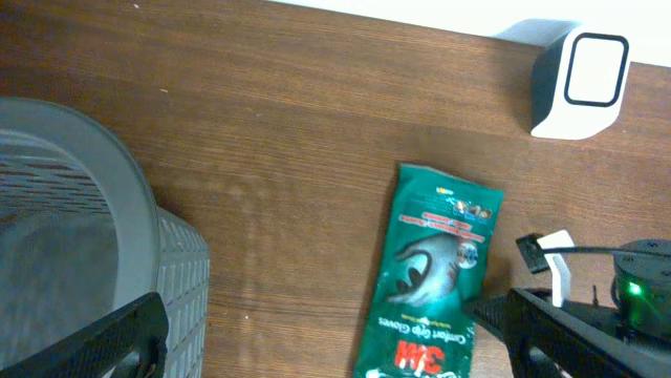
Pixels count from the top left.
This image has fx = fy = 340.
Horizontally in the image, is the grey basket @ (96, 248) on the left or the right of the green sachet @ (417, 341)?
=> left
quick one: in the image, would the green sachet @ (417, 341) go down or up to get to the grey basket @ (96, 248)?
=> up
